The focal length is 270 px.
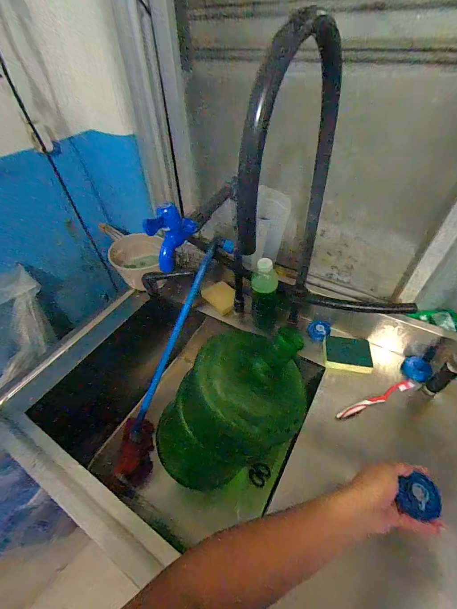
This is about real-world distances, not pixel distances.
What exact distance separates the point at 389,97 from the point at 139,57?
20.51 inches

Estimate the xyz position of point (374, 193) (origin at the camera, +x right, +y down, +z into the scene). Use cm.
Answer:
(31.0, -23.4, 56.4)

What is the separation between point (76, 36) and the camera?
50.2 centimetres

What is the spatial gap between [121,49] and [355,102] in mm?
477

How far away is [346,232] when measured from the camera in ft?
2.093

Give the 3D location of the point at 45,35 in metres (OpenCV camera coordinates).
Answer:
(-0.341, -0.501, 0.496)

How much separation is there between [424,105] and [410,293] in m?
0.346

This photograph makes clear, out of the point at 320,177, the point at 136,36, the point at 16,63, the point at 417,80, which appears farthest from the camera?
the point at 136,36

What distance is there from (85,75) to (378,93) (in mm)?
581

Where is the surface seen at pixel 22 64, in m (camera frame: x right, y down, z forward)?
(-0.399, -0.464, 0.515)

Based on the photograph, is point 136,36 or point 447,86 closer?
point 447,86

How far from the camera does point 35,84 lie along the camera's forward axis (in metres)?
0.546

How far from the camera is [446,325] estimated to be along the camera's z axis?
0.590 metres

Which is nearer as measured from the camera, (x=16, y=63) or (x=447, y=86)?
(x=447, y=86)

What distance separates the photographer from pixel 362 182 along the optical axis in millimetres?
562

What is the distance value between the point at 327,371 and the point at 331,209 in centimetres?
37.5

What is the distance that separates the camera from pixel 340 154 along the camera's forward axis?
0.539m

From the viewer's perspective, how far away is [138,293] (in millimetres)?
769

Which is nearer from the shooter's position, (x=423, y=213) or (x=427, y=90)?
(x=427, y=90)

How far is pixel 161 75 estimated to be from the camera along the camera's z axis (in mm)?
628

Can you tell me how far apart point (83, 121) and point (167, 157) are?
0.700ft

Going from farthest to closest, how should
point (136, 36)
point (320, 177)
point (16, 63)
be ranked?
point (136, 36) > point (16, 63) > point (320, 177)

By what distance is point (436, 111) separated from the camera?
43.0 centimetres
